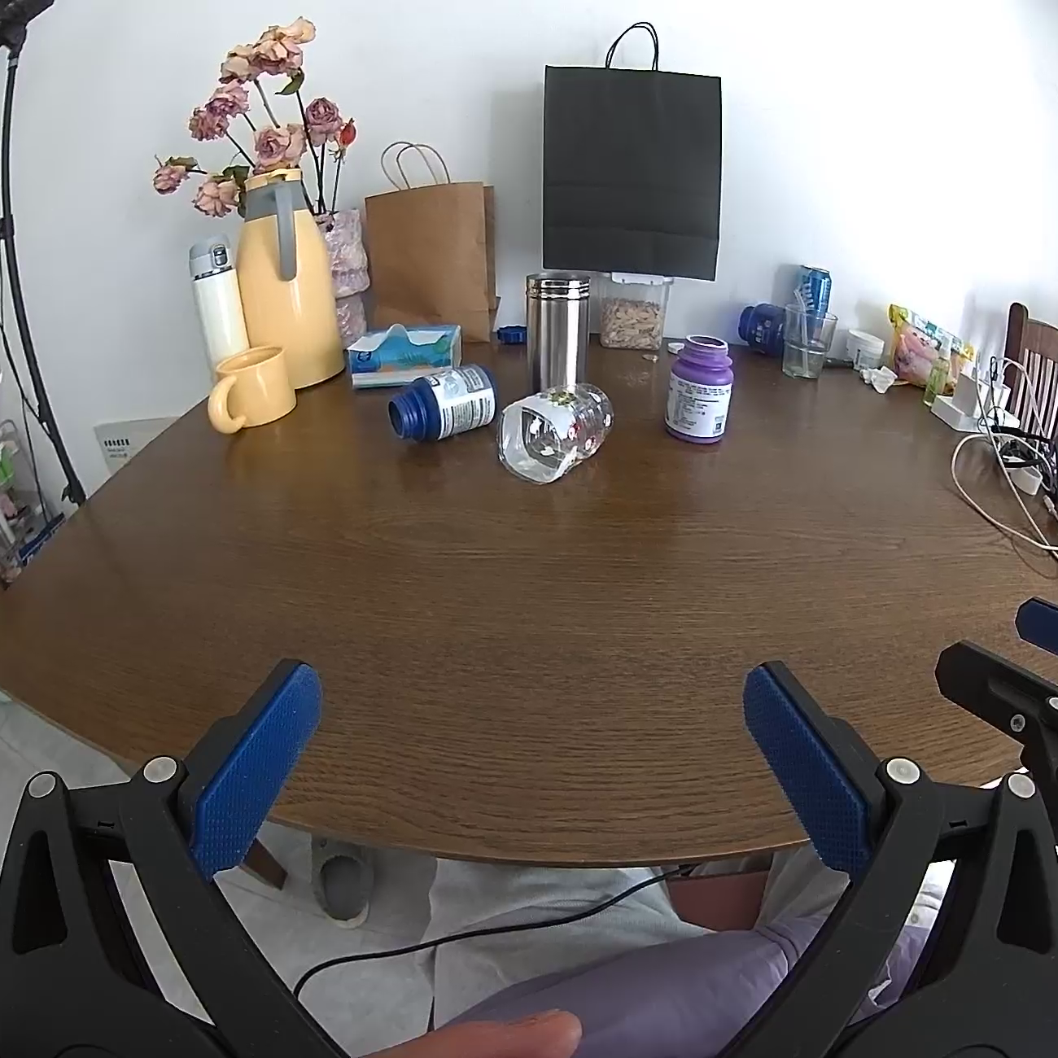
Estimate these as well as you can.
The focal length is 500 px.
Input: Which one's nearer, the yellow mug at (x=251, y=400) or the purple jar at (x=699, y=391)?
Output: The purple jar.
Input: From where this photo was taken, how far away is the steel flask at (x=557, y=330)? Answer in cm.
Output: 46.3 cm.
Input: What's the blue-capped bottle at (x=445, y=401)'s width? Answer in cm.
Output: 6.3 cm.
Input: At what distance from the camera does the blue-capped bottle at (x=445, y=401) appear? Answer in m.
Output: 0.456 m.
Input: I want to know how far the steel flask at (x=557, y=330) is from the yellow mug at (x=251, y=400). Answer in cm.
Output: 36.9 cm.
